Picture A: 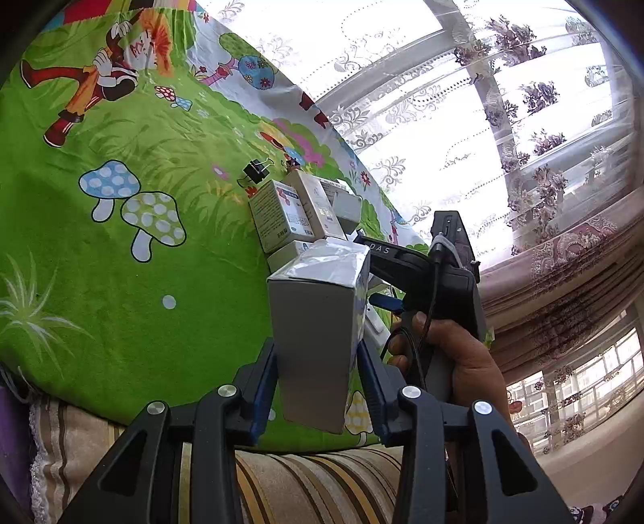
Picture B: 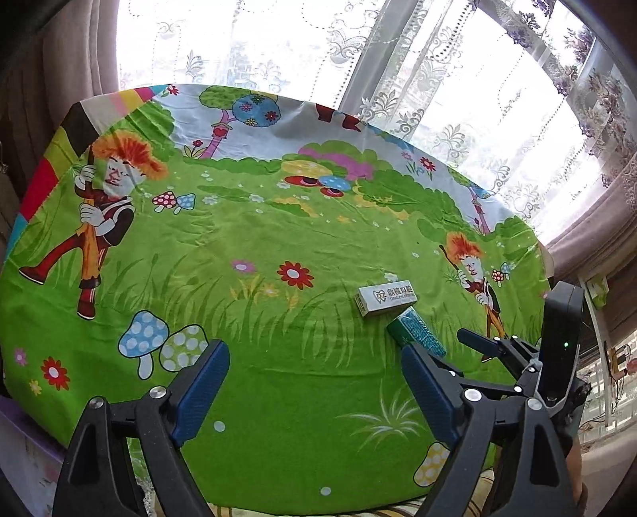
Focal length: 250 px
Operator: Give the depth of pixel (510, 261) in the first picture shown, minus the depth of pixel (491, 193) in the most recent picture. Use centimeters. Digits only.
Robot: 31
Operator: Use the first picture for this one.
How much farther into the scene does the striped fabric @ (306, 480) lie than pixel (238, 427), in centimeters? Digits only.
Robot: 6
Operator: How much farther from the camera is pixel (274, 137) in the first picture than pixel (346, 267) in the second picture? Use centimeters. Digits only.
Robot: 10
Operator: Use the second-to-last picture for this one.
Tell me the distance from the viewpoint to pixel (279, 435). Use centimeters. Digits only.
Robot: 17
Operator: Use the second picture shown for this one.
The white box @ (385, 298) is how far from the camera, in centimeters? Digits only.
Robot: 27
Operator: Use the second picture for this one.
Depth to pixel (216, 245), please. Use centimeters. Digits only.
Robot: 26
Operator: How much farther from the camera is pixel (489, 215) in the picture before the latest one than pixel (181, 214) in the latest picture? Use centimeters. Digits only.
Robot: 50
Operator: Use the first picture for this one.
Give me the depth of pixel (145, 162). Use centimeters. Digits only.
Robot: 16
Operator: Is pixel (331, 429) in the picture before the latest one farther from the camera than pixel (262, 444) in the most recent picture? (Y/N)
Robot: N
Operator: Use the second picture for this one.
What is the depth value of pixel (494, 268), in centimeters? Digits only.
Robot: 42
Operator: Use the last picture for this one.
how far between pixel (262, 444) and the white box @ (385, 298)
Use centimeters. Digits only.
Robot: 20
